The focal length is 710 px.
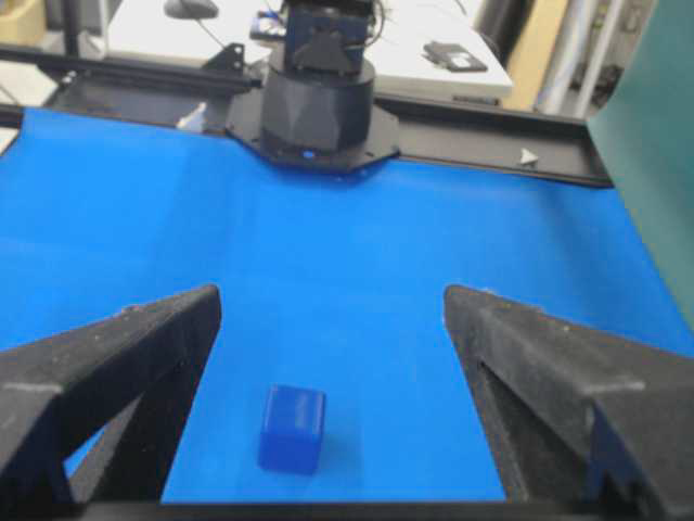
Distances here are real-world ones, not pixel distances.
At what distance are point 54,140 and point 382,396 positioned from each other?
43.9 centimetres

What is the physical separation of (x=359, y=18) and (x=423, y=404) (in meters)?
0.421

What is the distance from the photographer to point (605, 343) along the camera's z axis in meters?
0.107

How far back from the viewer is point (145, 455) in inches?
4.76

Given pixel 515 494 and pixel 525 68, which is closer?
pixel 515 494

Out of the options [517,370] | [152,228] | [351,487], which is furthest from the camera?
[152,228]

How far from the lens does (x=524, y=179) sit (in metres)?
0.826

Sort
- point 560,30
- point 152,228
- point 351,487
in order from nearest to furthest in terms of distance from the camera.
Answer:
point 351,487 → point 152,228 → point 560,30

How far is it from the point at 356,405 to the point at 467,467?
0.090 m

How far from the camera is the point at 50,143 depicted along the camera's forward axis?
2.343 feet

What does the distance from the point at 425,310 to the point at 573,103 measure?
2.279 m

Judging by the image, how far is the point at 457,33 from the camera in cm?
135.6

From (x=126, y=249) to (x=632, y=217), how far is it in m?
0.542

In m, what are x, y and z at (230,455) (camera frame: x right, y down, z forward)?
(-0.075, 0.121, 0.464)

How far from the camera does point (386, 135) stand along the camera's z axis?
0.820 m

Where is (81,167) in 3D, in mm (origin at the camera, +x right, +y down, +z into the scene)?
(-257, -101, 692)

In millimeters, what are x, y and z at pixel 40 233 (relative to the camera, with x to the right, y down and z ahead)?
(-258, -31, 599)

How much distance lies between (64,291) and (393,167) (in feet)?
1.273

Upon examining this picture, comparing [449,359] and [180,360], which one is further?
[449,359]

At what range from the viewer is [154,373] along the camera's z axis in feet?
0.385

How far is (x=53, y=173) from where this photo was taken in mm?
674

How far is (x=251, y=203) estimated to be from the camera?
703 mm
